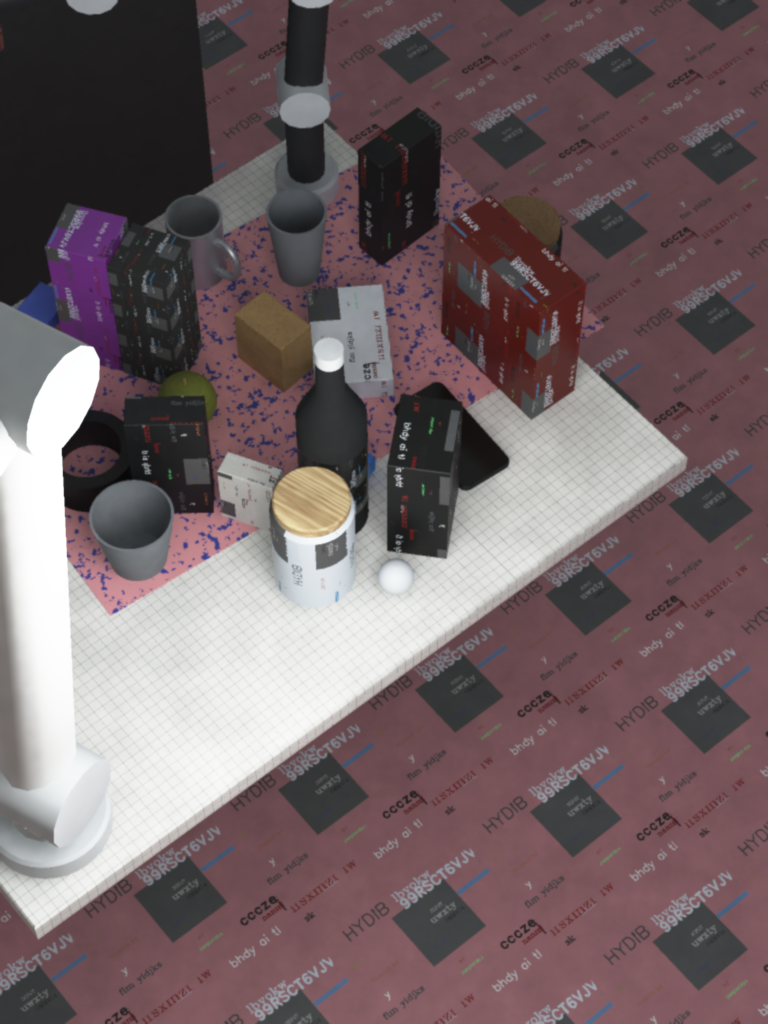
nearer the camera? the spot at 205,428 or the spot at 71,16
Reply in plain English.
The spot at 205,428 is closer to the camera.

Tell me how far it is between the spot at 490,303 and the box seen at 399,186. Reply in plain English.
My estimate is 0.21 metres.

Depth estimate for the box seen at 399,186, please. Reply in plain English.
Looks like 2.69 metres.

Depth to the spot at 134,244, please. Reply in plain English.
That's 2.54 metres.

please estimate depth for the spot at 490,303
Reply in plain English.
The spot at 490,303 sits about 2.57 metres away.

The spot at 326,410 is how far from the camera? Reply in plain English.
Roughly 2.39 metres from the viewpoint.

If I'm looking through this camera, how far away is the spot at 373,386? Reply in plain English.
Roughly 2.65 metres.

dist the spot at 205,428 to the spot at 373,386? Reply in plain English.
0.26 metres

